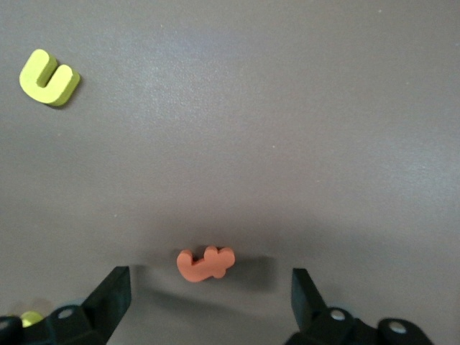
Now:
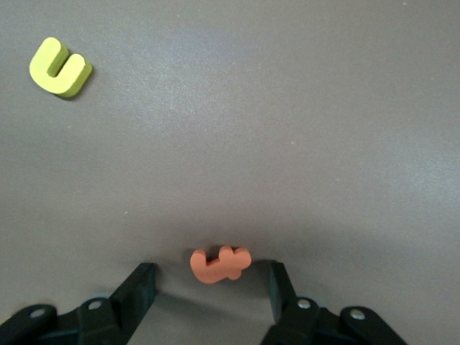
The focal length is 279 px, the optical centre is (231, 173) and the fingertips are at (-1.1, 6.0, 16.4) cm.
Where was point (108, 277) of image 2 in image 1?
[99, 276]
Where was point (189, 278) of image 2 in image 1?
[176, 276]
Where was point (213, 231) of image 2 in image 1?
[200, 231]
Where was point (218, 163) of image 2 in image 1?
[203, 167]
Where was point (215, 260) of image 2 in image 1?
[201, 260]
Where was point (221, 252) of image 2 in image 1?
[206, 252]
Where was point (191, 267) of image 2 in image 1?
[178, 266]
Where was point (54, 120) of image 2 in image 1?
[44, 128]
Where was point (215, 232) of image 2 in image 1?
[202, 233]
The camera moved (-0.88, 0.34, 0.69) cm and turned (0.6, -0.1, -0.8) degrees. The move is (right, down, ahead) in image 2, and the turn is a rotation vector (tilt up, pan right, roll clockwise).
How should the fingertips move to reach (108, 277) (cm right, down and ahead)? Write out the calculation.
Match in image 1: (99, 276)
Lens distortion: small
With the camera's turn undone = (99, 276) rotated by (-0.6, 0.1, 0.8) degrees = (98, 277)
Parallax in x = 98 - 108 = -10 px
Pixels from centre = 98 - 231 = -133 px
Depth = (focal length * move right - pixels from centre * move ahead) / parallax = (279 * (-0.88) - (-133) * 0.69) / (-10) = (-245.52 - (-91.77)) / (-10) = -153.75 / (-10) = 15.4 cm
Right of the camera = (x - centre x) * depth / focal length = (108 - 231) * 15.4 / 279 = -6.8 cm
Down from the camera = (y - centre y) * depth / focal length = (277 - 173) * 15.4 / 279 = 5.7 cm
From the fingertips = (right, down, depth) - fingertips = (-6.8, 5.7, 15.4) - (-1.1, 6.0, 16.4) = (-5.7, -0.3, -1.0) cm
Between the fingers? no
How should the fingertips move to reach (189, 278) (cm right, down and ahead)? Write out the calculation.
Match in image 1: (176, 276)
Lens distortion: small
With the camera's turn undone = (176, 276) rotated by (-0.6, 0.1, 0.8) degrees = (175, 279)
Parallax in x = 175 - 189 = -14 px
Pixels from centre = 175 - 231 = -56 px
Depth = (focal length * move right - pixels from centre * move ahead) / parallax = (279 * (-0.88) - (-56) * 0.69) / (-14) = (-245.52 - (-38.64)) / (-14) = -206.88 / (-14) = 14.8 cm
Right of the camera = (x - centre x) * depth / focal length = (189 - 231) * 14.8 / 279 = -2.2 cm
Down from the camera = (y - centre y) * depth / focal length = (278 - 173) * 14.8 / 279 = 5.6 cm
From the fingertips = (right, down, depth) - fingertips = (-2.2, 5.6, 14.8) - (-1.1, 6.0, 16.4) = (-1.1, -0.4, -1.6) cm
Between the fingers? yes
